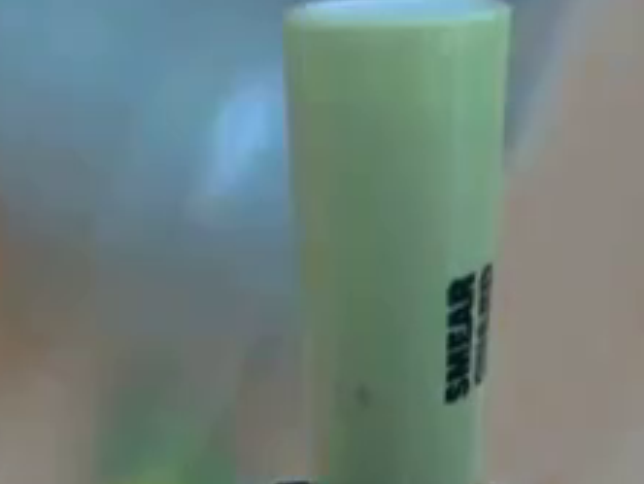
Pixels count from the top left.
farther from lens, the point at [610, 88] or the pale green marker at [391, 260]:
point at [610, 88]
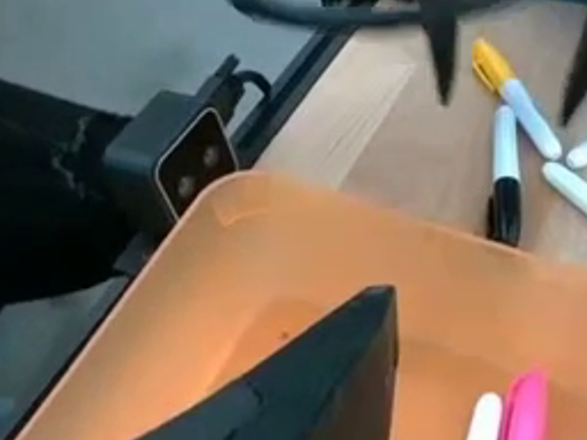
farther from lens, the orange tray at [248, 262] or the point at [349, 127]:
point at [349, 127]
